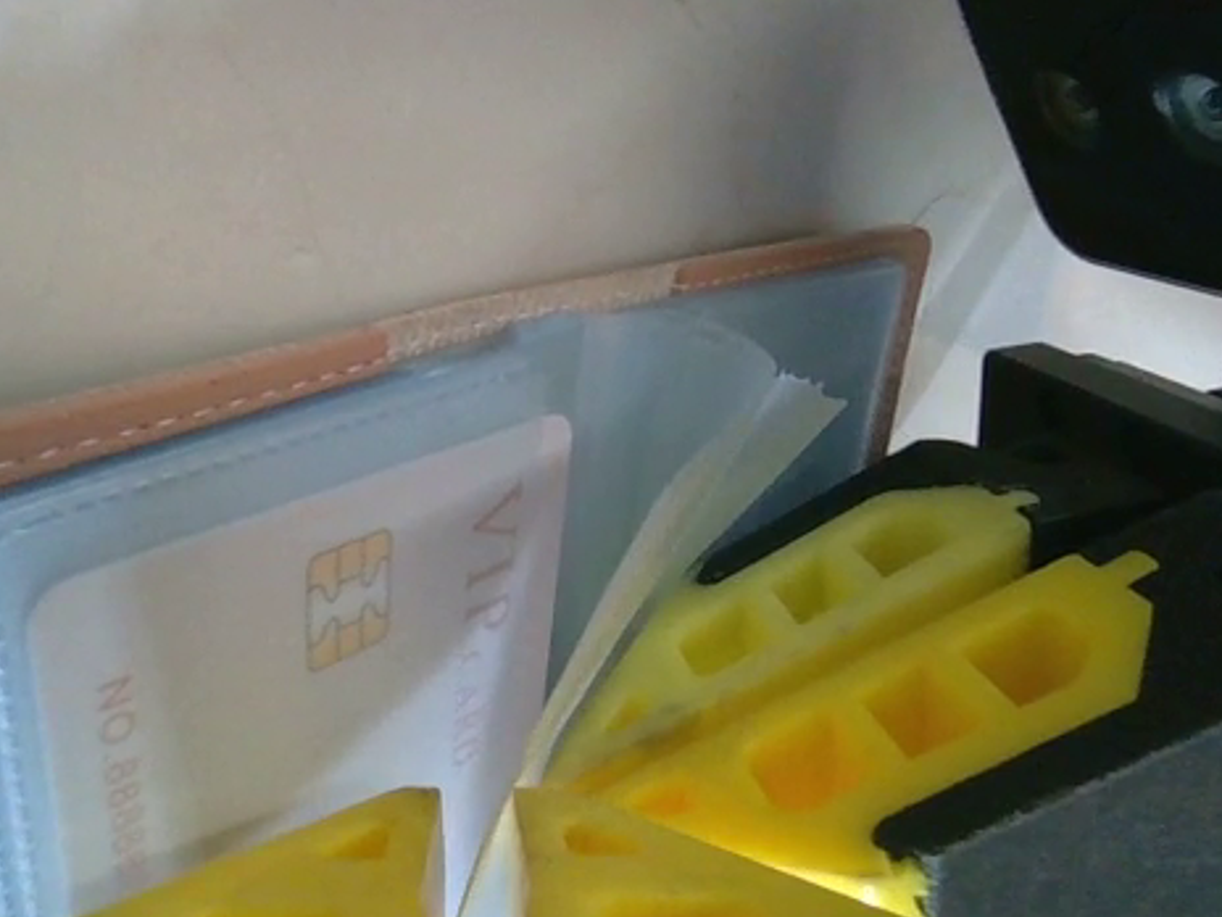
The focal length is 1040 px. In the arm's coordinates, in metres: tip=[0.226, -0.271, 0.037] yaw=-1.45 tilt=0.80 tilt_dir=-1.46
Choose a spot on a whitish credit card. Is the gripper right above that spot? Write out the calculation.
Whitish credit card: pixel (222, 641)
Where the gripper would land: (361, 755)
Gap right in the image ≈ -0.014 m
Gap up in the image ≈ 0.021 m
Image right, in the arm's axes = (cos(yaw), sin(yaw)) = (cos(-1.45), sin(-1.45)) = (0.121, -0.993)
Image up, in the arm's axes = (-sin(yaw), cos(yaw)) = (0.993, 0.121)
Move = gap right · image right + gap up · image up = -0.014 · (0.121, -0.993) + 0.021 · (0.993, 0.121) = (0.019, 0.016) m
Target = tip + move = (0.226, -0.271) + (0.019, 0.016) = (0.245, -0.255) m
Distance to move = √(0.019² + 0.016²) = 0.025 m
Lined up (within 0.02 m)? 0.025 ≥ 0.02, so no
